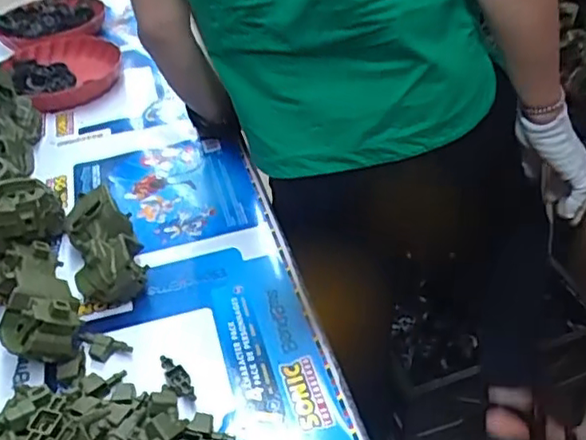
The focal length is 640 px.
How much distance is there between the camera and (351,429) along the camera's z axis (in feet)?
2.028

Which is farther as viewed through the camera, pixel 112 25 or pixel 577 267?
pixel 112 25

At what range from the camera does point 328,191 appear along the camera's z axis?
1.181 m

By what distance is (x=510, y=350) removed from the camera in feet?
3.946

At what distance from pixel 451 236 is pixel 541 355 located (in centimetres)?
29.6

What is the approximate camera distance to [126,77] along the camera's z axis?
1199 millimetres

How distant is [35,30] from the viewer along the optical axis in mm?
1330

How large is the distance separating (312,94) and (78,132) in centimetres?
53.8

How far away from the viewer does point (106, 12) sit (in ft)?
4.646

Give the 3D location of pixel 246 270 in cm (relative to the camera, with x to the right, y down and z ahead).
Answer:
(-5.9, 6.3, 80.0)

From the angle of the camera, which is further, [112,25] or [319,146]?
[112,25]

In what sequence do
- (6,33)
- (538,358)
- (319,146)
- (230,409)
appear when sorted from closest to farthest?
1. (230,409)
2. (319,146)
3. (538,358)
4. (6,33)

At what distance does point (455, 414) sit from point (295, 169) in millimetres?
696

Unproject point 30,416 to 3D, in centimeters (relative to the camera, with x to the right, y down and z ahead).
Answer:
(-23.5, 17.6, 57.3)

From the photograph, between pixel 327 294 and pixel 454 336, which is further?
pixel 327 294

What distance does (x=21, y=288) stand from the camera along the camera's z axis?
0.693 metres

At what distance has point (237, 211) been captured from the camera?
890mm

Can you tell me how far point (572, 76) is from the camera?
1.671 metres

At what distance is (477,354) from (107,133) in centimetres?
79.8

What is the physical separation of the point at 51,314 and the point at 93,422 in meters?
0.149

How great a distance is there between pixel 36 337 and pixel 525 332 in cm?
91.0

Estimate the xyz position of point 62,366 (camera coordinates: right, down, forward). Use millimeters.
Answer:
(-251, 160, 696)

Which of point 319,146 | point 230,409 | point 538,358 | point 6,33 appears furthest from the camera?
point 6,33
